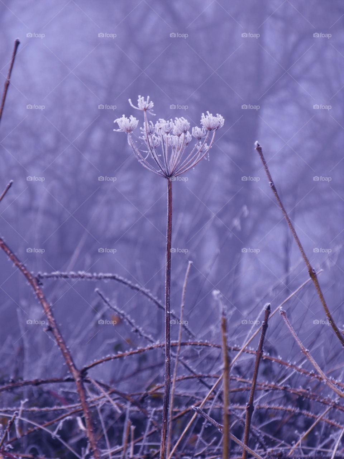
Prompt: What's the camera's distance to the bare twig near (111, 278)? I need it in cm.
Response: Maybe 49.6 centimeters.

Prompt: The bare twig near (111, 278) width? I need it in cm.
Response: 0.4 centimeters

